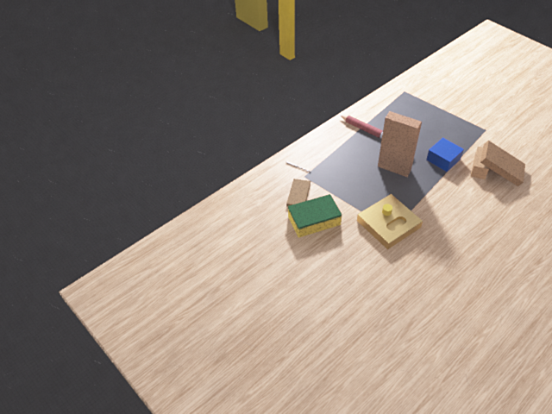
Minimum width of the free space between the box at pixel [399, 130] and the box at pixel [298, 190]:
16.1 centimetres
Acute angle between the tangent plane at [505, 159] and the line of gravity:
65 degrees
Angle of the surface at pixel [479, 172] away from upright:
1 degree
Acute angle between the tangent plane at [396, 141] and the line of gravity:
0 degrees
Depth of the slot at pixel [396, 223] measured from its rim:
0.8 centimetres
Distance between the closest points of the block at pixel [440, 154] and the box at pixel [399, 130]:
5.2 centimetres
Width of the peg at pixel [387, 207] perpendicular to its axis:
1.9 centimetres
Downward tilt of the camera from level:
49 degrees
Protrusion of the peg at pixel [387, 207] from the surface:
1.4 centimetres
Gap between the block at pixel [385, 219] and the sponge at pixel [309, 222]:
3.4 centimetres
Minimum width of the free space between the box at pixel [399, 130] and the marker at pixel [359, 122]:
6.1 centimetres
